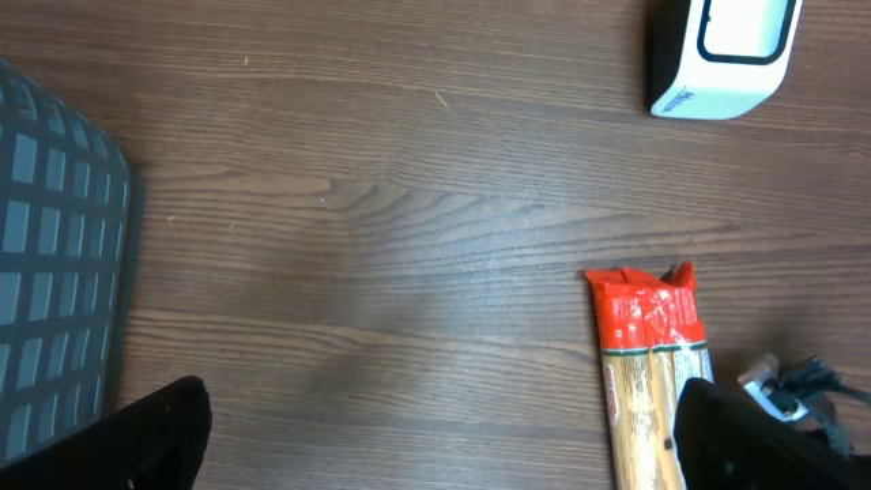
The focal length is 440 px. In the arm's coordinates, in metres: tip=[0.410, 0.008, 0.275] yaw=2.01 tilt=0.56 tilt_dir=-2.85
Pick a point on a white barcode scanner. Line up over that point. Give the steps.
White barcode scanner: pixel (721, 40)
Spot straight below the gripper: (406, 319)
Offset right in the image ≈ 0.243 m
Offset up in the image ≈ 0.222 m
Image right, in the arm's axes = (cos(yaw), sin(yaw)) = (cos(2.01), sin(2.01)) = (-0.425, 0.905)
Image up, in the arm's axes = (-sin(yaw), cos(yaw)) = (-0.905, -0.425)
Move = offset right * image right + offset up * image up = 0.243 * (-0.425, 0.905) + 0.222 * (-0.905, -0.425) = (-0.304, 0.126) m
New position = tip + move = (0.410, 0.008) + (-0.304, 0.126) = (0.106, 0.134) m
Distance to move = sqrt((-0.304)^2 + 0.126^2) = 0.329 m
Lined up before moving (within 0.02 m)? 0.329 >= 0.02, so no
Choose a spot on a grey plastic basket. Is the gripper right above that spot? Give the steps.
Grey plastic basket: pixel (71, 188)
Spot straight below the gripper: (406, 319)
Offset right in the image ≈ -0.213 m
Offset up in the image ≈ 0.086 m
Image right, in the arm's axes = (cos(yaw), sin(yaw)) = (cos(2.01), sin(2.01)) = (-0.425, 0.905)
Image up, in the arm's axes = (-sin(yaw), cos(yaw)) = (-0.905, -0.425)
Move = offset right * image right + offset up * image up = -0.213 * (-0.425, 0.905) + 0.086 * (-0.905, -0.425) = (0.013, -0.229) m
New position = tip + move = (0.410, 0.008) + (0.013, -0.229) = (0.423, -0.221) m
Distance to move = sqrt(0.013^2 + (-0.229)^2) = 0.229 m
Lined up (within 0.02 m)? 0.229 >= 0.02, so no
